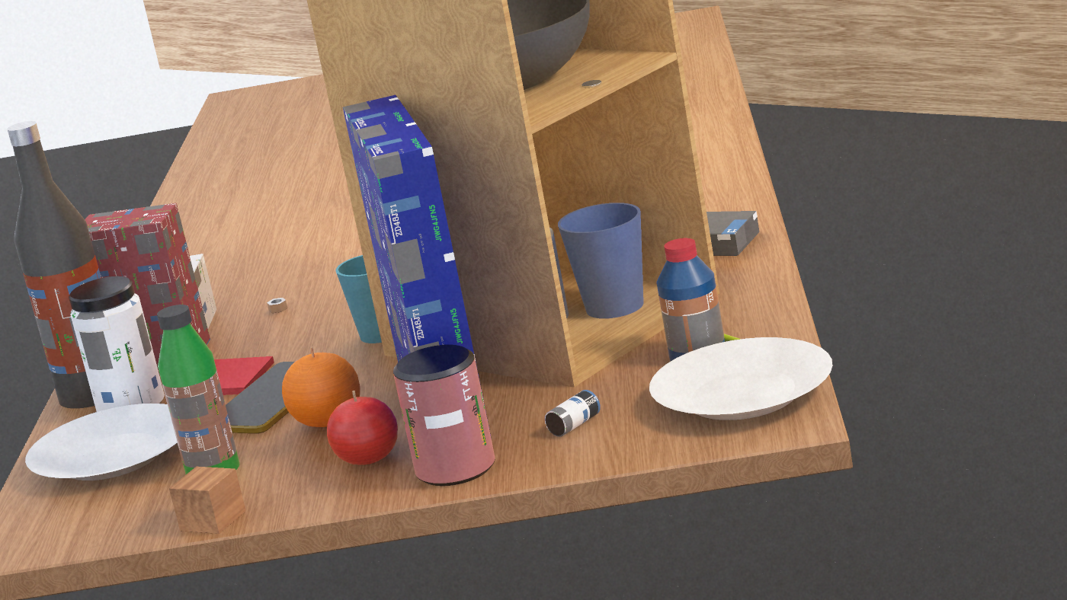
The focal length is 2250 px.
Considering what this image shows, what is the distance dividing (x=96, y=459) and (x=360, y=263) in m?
0.368

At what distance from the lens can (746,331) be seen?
2.233 metres

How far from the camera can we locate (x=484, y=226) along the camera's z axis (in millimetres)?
2174

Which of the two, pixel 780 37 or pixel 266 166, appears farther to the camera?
pixel 780 37

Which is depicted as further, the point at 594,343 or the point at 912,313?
the point at 912,313

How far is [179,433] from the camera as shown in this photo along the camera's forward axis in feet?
6.945

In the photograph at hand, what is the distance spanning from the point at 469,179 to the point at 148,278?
0.428 m

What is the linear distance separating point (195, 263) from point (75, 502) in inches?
17.93

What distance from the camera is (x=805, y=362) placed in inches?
82.74

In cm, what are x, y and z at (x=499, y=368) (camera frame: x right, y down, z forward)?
(-3.4, 6.9, 224.0)

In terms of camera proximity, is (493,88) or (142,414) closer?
(493,88)

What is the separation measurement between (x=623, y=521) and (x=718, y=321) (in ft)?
5.758

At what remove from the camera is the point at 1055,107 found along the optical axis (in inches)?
215.32

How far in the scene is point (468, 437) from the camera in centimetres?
200.6

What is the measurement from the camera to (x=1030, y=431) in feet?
12.907

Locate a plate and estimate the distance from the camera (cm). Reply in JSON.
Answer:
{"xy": [104, 443], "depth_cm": 225.0}

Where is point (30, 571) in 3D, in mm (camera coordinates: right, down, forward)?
(-450, 243, 2017)

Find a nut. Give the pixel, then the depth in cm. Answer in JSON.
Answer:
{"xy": [277, 305], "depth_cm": 252.7}

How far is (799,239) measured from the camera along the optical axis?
5034mm
